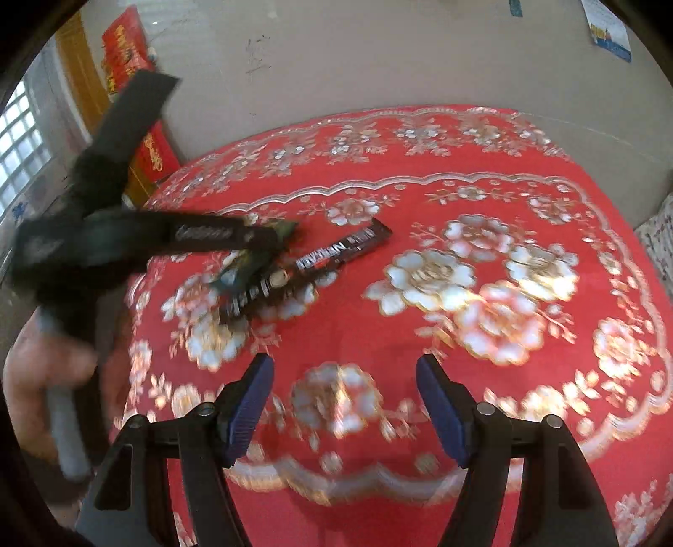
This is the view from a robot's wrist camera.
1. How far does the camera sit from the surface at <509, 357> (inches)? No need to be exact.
The surface at <509, 357> sits about 5 in away.
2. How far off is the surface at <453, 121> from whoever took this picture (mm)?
That's 338 mm.
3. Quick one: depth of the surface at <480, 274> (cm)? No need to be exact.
It's roughly 16 cm from the lens.
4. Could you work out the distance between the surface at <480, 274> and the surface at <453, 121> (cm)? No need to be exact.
The distance is about 33 cm.
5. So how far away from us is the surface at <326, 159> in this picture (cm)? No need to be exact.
The surface at <326, 159> sits about 32 cm away.
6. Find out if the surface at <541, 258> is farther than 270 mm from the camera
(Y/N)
N
